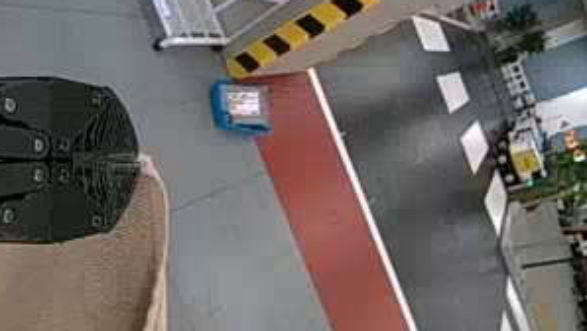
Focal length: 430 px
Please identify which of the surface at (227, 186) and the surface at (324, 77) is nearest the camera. the surface at (227, 186)
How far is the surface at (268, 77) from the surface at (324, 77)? 0.74 meters
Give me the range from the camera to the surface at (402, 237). 3.29 meters
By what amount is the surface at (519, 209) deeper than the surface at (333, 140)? 4.49 meters
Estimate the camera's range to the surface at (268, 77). 2.44 meters
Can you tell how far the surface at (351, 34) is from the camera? 2.20 meters
